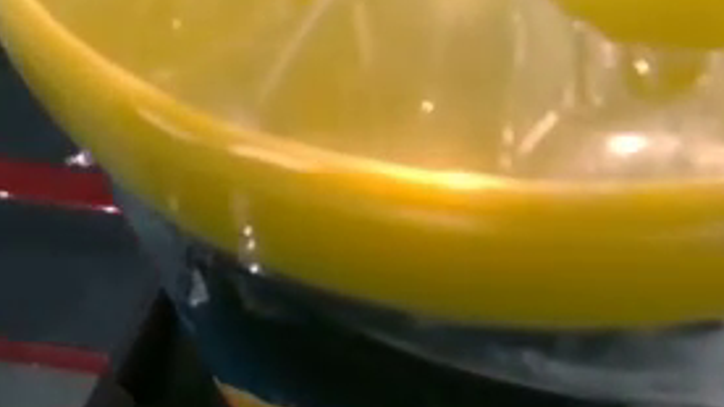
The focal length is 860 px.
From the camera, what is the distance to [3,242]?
1.144 metres

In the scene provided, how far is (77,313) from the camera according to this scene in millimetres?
1111

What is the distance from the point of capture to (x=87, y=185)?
0.774 meters

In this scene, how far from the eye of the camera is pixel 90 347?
1.094 metres

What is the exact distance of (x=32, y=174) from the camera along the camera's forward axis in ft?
2.546

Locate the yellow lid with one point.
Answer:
(554,27)

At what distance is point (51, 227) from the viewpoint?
1.152 meters

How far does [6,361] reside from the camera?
111.9 cm

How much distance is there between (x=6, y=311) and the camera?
1108 mm
